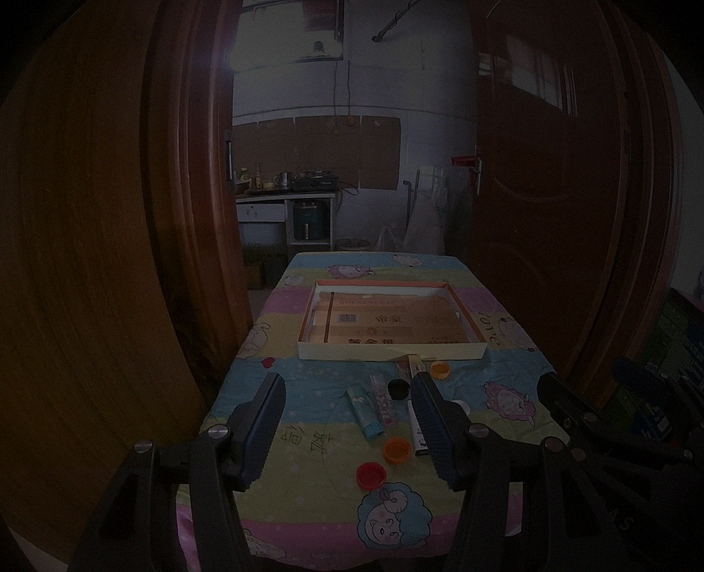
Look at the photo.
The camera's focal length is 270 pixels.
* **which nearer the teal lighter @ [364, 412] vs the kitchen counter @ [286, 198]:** The teal lighter
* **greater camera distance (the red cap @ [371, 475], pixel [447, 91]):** Pixel [447, 91]
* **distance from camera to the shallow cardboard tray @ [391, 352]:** 40 cm
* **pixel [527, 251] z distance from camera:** 77 cm
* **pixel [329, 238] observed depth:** 196 cm
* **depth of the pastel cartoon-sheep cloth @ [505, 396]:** 33 cm
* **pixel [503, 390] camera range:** 34 cm
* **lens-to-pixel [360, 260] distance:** 80 cm
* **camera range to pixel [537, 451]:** 6 cm
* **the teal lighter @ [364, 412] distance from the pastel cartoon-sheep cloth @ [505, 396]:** 21 cm
